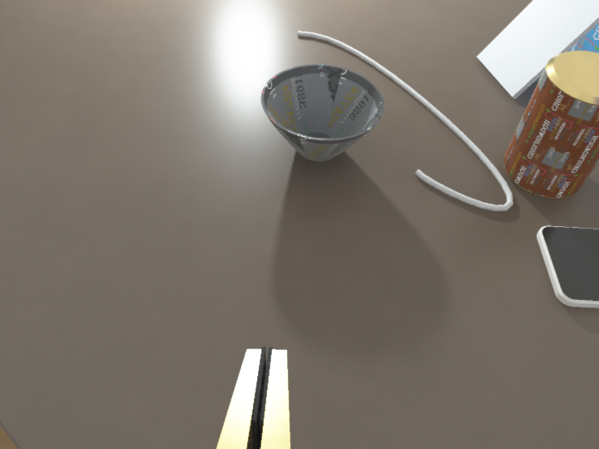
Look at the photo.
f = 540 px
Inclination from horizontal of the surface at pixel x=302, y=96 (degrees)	58 degrees
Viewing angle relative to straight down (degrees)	40 degrees
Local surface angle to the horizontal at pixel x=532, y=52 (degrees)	53 degrees
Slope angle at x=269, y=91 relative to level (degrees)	63 degrees
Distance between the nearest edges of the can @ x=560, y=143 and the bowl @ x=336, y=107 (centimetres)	12 cm
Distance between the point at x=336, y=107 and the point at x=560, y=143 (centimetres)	20 cm
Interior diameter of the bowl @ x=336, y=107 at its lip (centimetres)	10 cm
